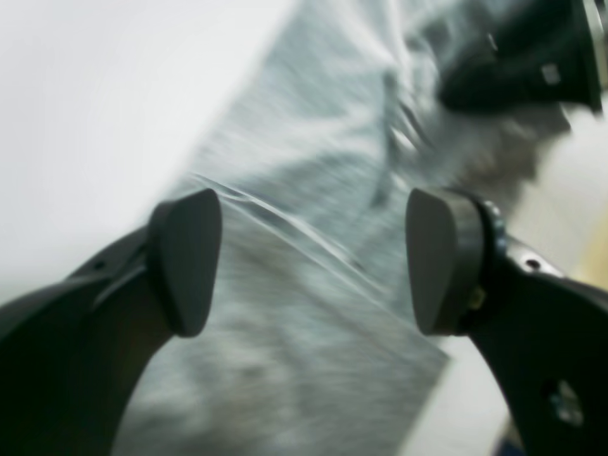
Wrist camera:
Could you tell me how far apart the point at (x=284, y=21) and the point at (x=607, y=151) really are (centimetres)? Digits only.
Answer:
27.2
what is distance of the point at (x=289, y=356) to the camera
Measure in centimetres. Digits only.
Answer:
19.5
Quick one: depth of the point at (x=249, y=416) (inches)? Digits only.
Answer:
7.3
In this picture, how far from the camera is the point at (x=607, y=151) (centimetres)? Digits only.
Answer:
26.5
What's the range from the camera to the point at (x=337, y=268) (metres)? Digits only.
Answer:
0.209
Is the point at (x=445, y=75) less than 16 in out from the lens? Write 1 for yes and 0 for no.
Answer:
1
